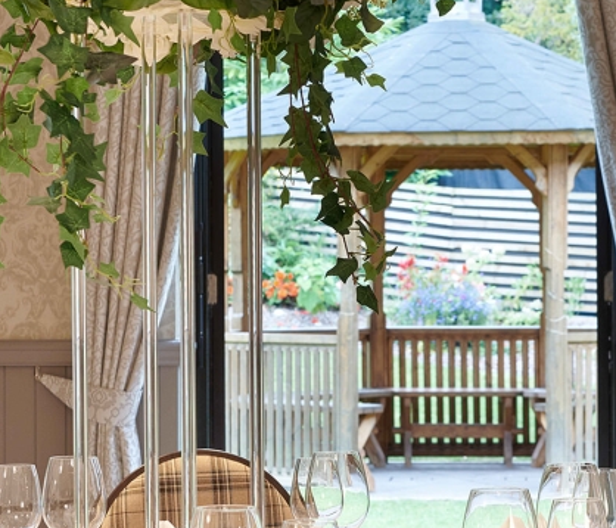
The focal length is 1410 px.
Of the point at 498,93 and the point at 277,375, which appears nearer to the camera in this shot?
the point at 277,375

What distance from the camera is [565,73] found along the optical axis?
1018 cm

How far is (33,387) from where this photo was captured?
4576 millimetres

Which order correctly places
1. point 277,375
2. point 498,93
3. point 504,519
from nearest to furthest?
point 504,519 < point 277,375 < point 498,93

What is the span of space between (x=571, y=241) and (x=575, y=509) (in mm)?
8864

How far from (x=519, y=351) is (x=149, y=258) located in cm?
913

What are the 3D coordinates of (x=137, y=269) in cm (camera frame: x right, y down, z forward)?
(-54, 2, 457)

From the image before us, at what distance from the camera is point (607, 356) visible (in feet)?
15.2

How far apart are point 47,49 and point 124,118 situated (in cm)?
287

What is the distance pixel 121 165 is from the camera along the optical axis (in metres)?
4.52

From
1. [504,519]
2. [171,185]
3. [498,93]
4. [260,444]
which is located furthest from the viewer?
[498,93]

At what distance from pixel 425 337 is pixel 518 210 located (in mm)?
1247

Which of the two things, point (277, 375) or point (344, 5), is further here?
point (277, 375)

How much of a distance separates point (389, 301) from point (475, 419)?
4.28 ft

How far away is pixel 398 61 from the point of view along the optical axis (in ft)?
33.4

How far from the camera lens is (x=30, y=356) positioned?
179 inches

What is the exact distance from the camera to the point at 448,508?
841cm

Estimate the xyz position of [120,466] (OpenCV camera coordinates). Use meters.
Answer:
(-0.58, 0.63, 4.48)

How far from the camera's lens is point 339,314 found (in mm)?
9796

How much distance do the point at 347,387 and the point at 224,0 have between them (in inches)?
316

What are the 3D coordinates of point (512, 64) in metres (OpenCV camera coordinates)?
(1.48, -1.45, 10.12)

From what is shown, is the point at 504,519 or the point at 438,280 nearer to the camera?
the point at 504,519

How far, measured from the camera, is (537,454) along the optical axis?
984 cm
